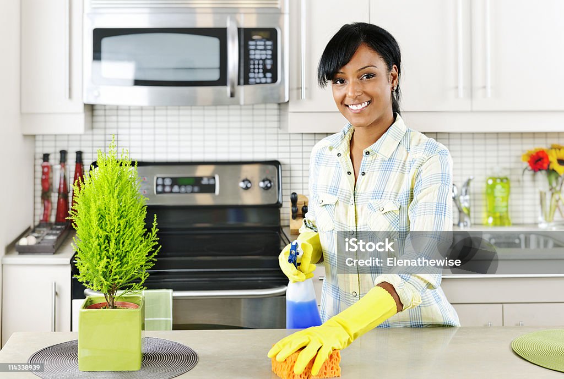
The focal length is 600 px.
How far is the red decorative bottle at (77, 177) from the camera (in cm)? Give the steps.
Opposite edges: (79, 151), (73, 206)
Physical size ~ 25.4 cm
Apparent size = sqrt((79 - 73)**2 + (206 - 151)**2) = 55 px
Depth = focal length * physical size / apparent size = 600 * 25.4 / 55 = 277.1 cm
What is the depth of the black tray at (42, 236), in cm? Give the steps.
Opposite edges: (16, 251), (69, 222)
Physical size ~ 23.7 cm
Apparent size = sqrt((69 - 16)**2 + (251 - 222)**2) = 60 px
Depth = focal length * physical size / apparent size = 600 * 23.7 / 60 = 237.0 cm
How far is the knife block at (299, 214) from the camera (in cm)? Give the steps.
Opposite edges: (297, 193), (295, 235)
Physical size ~ 18.9 cm
Apparent size = sqrt((297 - 295)**2 + (235 - 193)**2) = 42 px
Depth = focal length * physical size / apparent size = 600 * 18.9 / 42 = 270.0 cm
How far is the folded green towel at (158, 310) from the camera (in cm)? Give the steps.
Opposite edges: (158, 289), (158, 330)
Physical size ~ 14.2 cm
Apparent size = 330 - 289 = 41 px
Depth = focal length * physical size / apparent size = 600 * 14.2 / 41 = 207.8 cm
